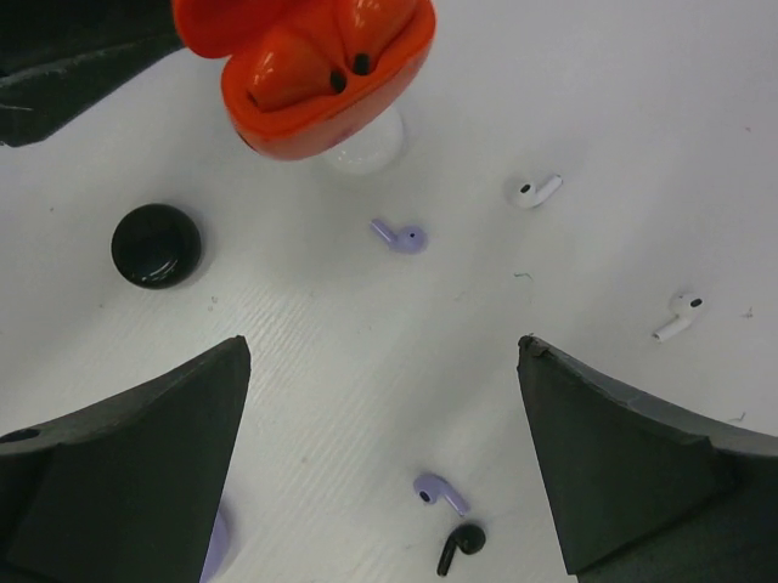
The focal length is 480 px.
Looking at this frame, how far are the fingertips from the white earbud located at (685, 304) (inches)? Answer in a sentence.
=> Distance is 7.8 inches.
